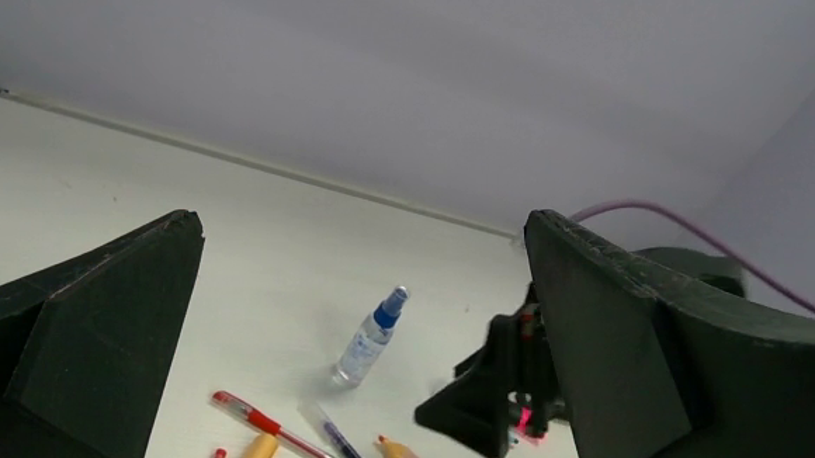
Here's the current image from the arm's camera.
end effector to the red pen at (x=233, y=405) axial	0.054m
Euclidean distance to the blue cap from fingertips	0.388m
left or right the red pen at (x=233, y=405)	left
